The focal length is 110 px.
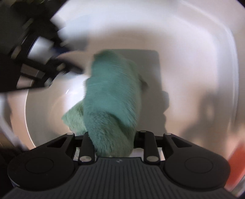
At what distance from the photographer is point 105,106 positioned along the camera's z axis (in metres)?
0.09

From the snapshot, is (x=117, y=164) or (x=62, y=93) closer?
(x=117, y=164)

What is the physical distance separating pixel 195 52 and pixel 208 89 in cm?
7.8

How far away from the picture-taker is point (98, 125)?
0.269 feet

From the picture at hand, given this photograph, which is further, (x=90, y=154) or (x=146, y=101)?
(x=146, y=101)

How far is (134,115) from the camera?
0.303 feet

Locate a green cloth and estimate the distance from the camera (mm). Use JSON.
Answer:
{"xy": [112, 95], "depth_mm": 93}

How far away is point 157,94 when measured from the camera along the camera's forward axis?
0.18 m

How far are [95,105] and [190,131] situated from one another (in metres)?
0.16

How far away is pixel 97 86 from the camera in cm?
9.9

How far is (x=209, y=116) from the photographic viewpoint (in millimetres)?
163

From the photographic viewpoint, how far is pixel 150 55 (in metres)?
0.19

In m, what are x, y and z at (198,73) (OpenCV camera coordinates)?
(0.145, -0.052, 0.175)

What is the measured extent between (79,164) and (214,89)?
243 millimetres

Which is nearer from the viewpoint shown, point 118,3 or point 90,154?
point 90,154

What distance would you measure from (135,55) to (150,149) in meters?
0.17

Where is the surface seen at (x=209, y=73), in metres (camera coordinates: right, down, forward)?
(0.176, -0.056, 0.172)

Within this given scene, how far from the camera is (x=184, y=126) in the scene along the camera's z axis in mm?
167
